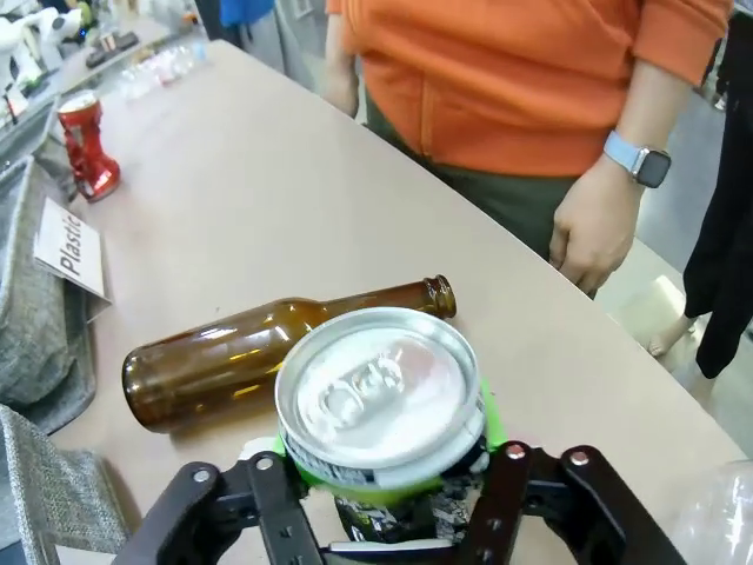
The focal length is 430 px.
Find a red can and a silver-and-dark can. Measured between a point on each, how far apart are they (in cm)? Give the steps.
Red can: pixel (95, 170), depth ≈ 40.7 cm
Silver-and-dark can: pixel (378, 393), depth ≈ 10.7 cm
Difference across the image ≈ 36.7 cm
Depth difference = 40.7 - 10.7 = 30.0 cm
Straight-line distance = √(difference across the image² + depth difference²) = √(36.7² + 30.0²) = 47.4 cm
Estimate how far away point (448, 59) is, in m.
0.316
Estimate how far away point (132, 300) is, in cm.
31.8
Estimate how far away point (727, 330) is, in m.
0.762
